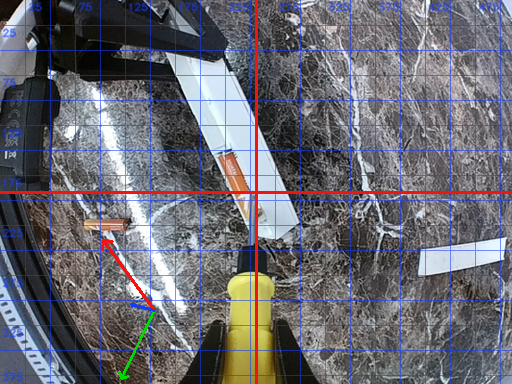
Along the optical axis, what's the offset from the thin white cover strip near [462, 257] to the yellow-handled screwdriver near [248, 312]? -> -145 mm
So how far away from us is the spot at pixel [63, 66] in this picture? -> 129 mm
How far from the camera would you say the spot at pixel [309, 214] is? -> 231 mm
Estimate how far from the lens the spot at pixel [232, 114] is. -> 145 mm
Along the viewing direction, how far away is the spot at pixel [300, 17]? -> 221 mm
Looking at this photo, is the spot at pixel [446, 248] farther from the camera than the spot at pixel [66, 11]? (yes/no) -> Yes
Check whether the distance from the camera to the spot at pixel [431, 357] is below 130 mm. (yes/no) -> No
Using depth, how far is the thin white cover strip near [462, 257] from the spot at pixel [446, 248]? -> 31 mm
